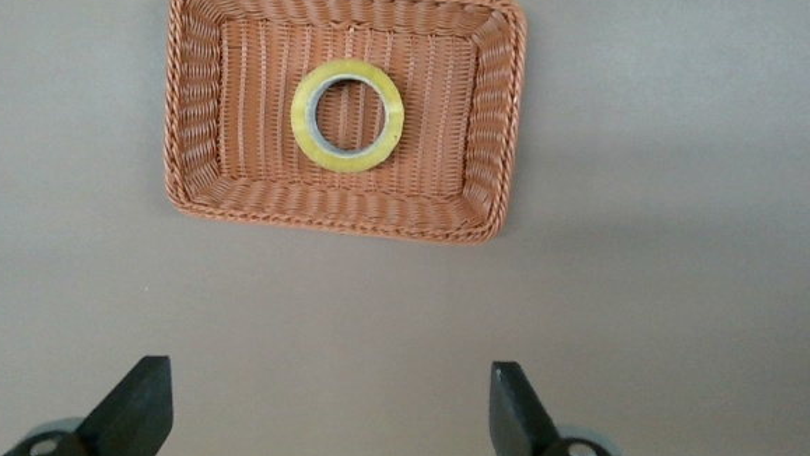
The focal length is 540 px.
Shooting from very close at one fixed distance, which of the brown basket at (248,30) or the tape would need more photos stitched together to cover all of it?
[A] the brown basket
[B] the tape
[A]

Held up at the same distance, which would hide a smaller area of the wall behind it, the brown basket at (248,30) or the tape?
[A] the brown basket
[B] the tape
[B]

